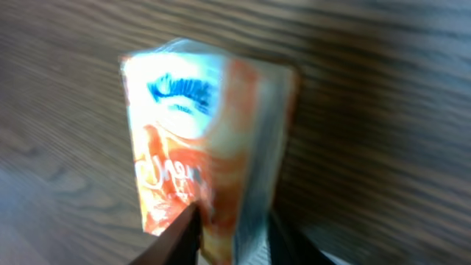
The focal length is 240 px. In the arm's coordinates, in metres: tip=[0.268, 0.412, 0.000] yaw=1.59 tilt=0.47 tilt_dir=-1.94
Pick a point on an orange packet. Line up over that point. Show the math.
Orange packet: at (206, 140)
Spot straight below the gripper: (232, 219)
Offset right in the image: about 0.000 m
Offset up in the image: about 0.038 m
Image right, in the arm's axes = (cos(yaw), sin(yaw)) = (cos(1.59), sin(1.59)) = (-0.019, 1.000)
Image up, in the arm's axes = (-sin(yaw), cos(yaw)) = (-1.000, -0.019)
Move = offset right * image right + offset up * image up = 0.000 * (-0.019, 1.000) + 0.038 * (-1.000, -0.019) = (-0.038, -0.001) m
Target = tip + move = (0.268, 0.412) + (-0.038, -0.001) = (0.230, 0.411) m
Distance to move = sqrt((-0.038)^2 + (-0.001)^2) = 0.038 m
Lined up to begin with (within 0.02 m)? 0.038 >= 0.02, so no
